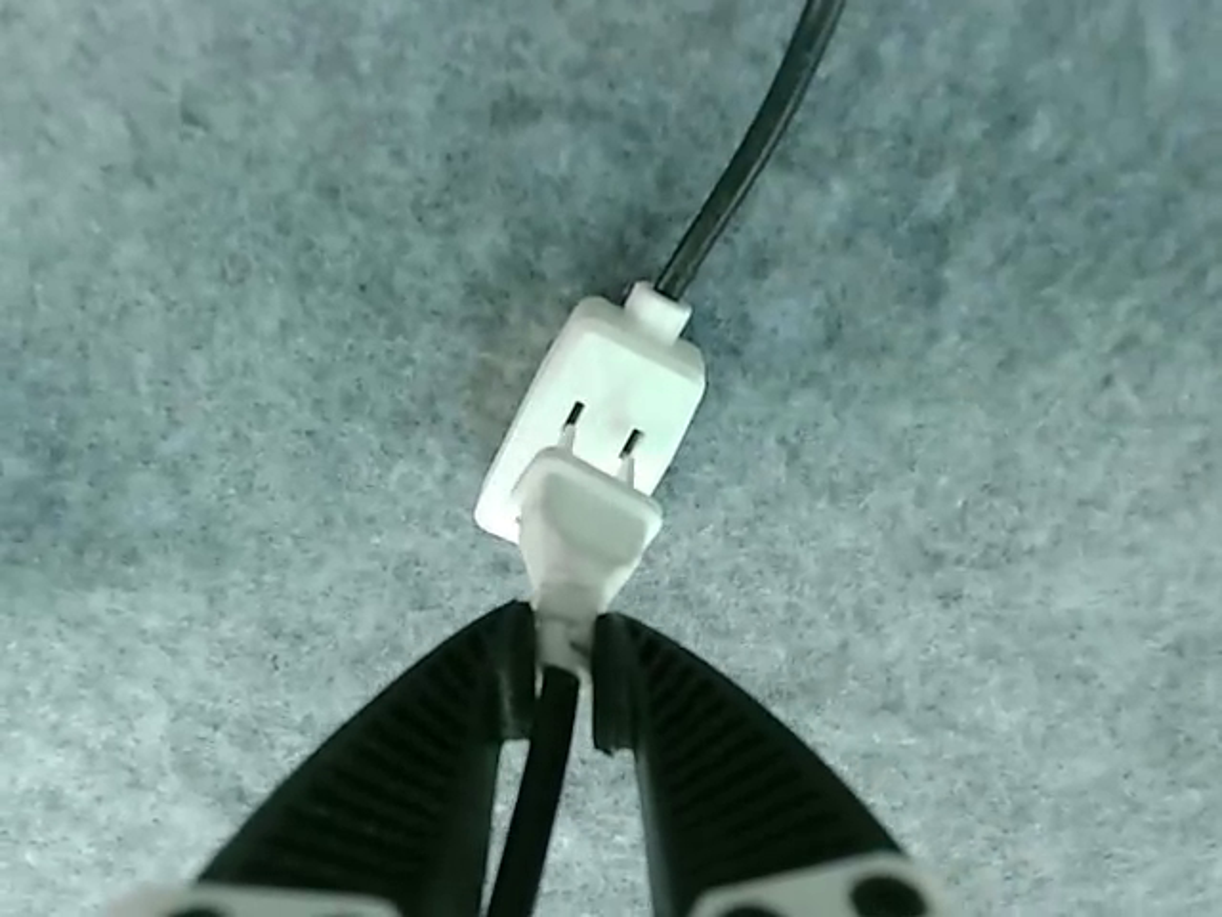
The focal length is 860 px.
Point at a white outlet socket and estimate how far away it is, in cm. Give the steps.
Location: (596, 404)
Endpoints: (530, 388), (670, 458)
Apparent size = sqrt((670 - 530)^2 + (458 - 388)^2) = 157 px
True size: about 2.9 cm
Distance = focal length * true size / apparent size = 860 * 2.9 / 157 = 15.9 cm
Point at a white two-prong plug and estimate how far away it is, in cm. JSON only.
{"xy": [581, 528], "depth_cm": 13.4}
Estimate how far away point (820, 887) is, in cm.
7.7
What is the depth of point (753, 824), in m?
0.086
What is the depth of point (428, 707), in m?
0.101
